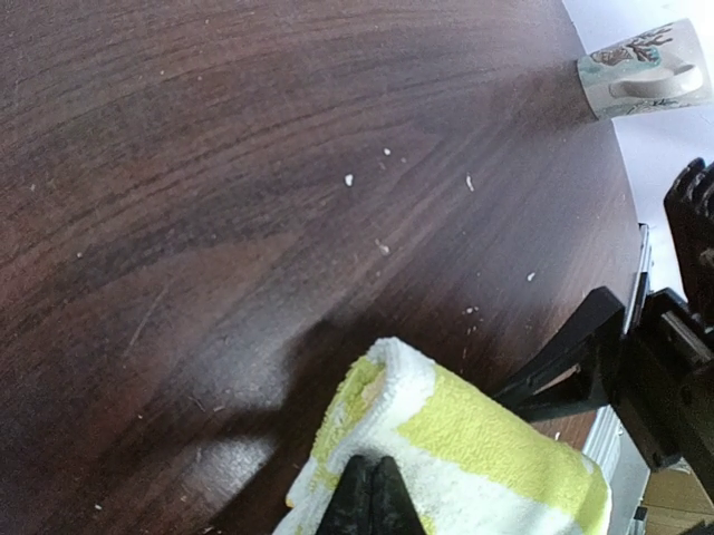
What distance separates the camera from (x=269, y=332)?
0.319 feet

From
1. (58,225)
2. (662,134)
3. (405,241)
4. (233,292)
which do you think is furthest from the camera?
(662,134)

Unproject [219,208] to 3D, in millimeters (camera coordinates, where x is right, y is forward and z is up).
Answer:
(-37, 90, 18)

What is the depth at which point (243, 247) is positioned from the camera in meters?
0.09

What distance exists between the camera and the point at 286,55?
0.336 feet

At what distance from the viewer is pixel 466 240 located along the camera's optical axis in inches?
6.07

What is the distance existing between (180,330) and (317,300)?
0.132 feet

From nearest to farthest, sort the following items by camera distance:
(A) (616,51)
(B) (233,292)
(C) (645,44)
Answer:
(B) (233,292), (C) (645,44), (A) (616,51)

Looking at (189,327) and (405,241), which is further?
(405,241)

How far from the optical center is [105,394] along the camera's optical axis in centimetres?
6.9

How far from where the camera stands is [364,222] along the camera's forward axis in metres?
0.12

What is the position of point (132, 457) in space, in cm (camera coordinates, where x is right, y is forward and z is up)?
(-5.6, 7.1, -4.3)

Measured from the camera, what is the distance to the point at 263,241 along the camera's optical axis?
0.319ft

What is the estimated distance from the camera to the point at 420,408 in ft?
0.30

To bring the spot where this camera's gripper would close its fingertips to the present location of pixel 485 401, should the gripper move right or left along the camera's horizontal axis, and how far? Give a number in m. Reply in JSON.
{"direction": "right", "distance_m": 0.034}

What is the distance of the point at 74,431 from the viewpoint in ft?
0.21

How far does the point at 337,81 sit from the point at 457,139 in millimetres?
65

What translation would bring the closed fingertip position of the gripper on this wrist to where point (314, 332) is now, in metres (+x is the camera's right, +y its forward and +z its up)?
(-0.016, 0.013, 0.038)

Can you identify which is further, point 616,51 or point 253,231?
point 616,51

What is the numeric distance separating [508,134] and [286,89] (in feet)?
0.44

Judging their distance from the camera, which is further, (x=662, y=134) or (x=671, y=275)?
(x=671, y=275)

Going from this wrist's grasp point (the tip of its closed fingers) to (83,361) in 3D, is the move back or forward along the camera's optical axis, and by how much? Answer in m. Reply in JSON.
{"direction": "back", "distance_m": 0.027}

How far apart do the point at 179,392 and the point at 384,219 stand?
8.3cm

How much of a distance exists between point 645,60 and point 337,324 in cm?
37.6

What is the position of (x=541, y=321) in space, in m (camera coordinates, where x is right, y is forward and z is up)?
(0.100, 0.198, -0.025)

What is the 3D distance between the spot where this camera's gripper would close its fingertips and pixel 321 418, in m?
0.02
